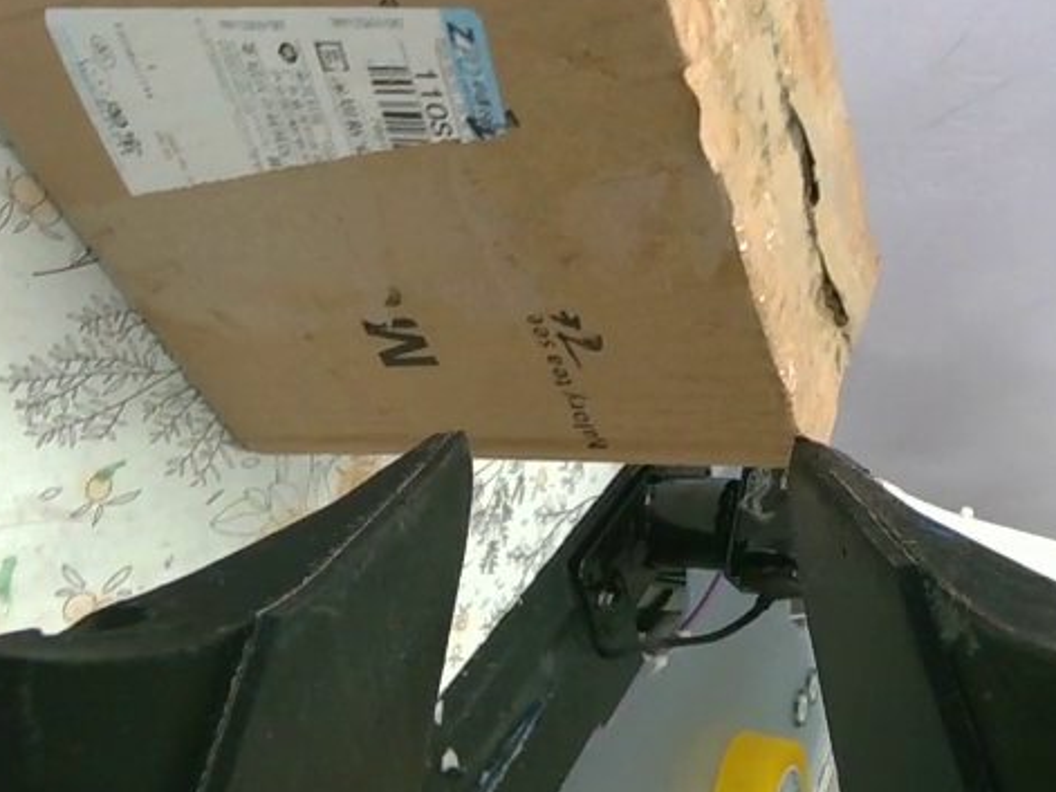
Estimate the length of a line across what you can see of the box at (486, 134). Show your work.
Actual size: about 24.6 cm
Endpoints: (7, 134), (850, 134)
Size in the image = 850 - 7 = 843 px
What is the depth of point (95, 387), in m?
0.278
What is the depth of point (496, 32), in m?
0.176
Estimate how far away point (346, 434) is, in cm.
29.3
